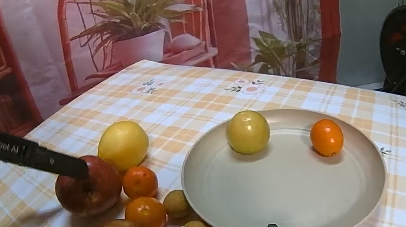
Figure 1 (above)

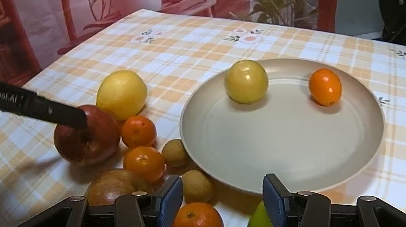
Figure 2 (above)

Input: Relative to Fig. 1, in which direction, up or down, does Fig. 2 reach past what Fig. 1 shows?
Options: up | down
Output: down
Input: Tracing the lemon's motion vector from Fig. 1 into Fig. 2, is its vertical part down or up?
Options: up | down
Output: up
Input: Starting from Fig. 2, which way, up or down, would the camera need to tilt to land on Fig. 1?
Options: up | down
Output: up
